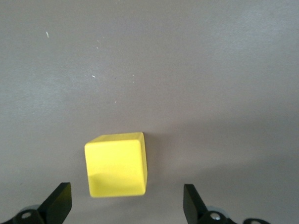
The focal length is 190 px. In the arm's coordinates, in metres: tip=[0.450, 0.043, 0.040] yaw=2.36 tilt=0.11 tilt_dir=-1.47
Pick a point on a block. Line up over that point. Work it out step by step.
Block: at (116, 164)
Spot straight below the gripper: (129, 187)
Offset right in the picture ≈ -0.011 m
Offset up in the picture ≈ 0.021 m
Picture right, in the arm's axes = (cos(yaw), sin(yaw)) = (cos(2.36), sin(2.36)) = (-0.710, 0.704)
Picture up, in the arm's axes = (-sin(yaw), cos(yaw)) = (-0.704, -0.710)
Move = offset right · picture right + offset up · picture up = -0.011 · (-0.710, 0.704) + 0.021 · (-0.704, -0.710) = (-0.007, -0.023) m
New position = tip + move = (0.450, 0.043) + (-0.007, -0.023) = (0.443, 0.020) m
Length of the move = √((-0.007)² + (-0.023)²) = 0.024 m
Lined up to begin with (within 0.02 m)? 0.024 ≥ 0.02, so no
